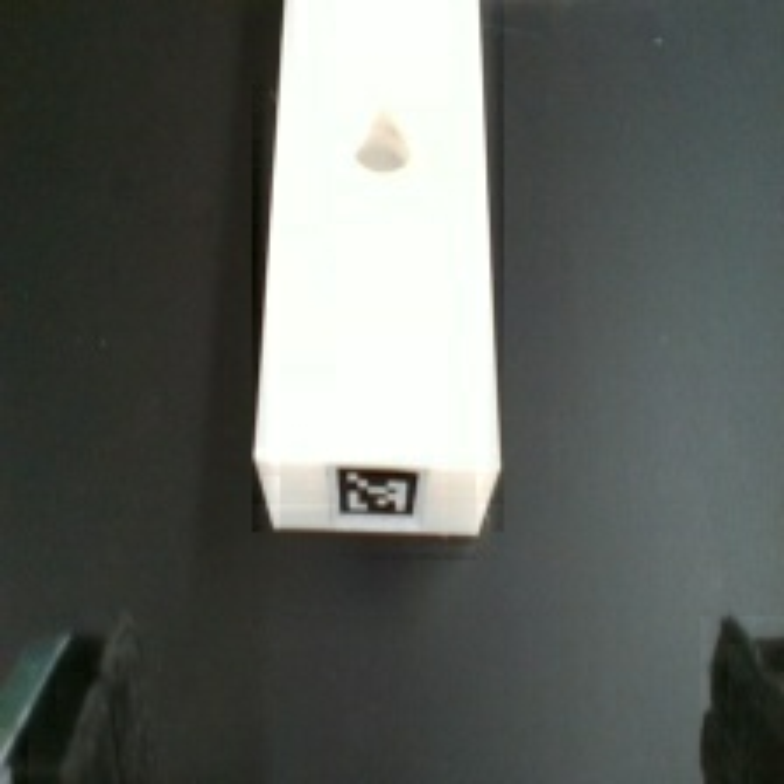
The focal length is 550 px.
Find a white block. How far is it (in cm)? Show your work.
Location: (379, 411)
Edge pixels: (267, 267), (488, 267)
Apparent span = 488 - 267 = 221 px
Physical span ≈ 5.7 cm
Depth = focal length × physical span / apparent span = 550 × 5.7 / 221 = 14.2 cm
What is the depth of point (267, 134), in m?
0.190
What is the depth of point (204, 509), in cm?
15.5
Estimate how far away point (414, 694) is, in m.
0.146
